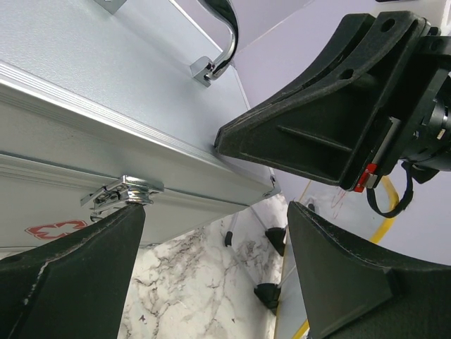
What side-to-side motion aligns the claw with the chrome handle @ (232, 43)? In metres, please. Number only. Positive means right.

+0.010

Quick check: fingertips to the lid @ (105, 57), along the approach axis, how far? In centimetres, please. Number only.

3.5

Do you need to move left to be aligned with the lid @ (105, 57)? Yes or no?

Yes.

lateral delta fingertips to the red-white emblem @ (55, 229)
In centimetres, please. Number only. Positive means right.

-11.2

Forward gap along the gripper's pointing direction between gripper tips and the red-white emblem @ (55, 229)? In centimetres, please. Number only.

0.9

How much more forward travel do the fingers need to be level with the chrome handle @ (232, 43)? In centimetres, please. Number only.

9.8

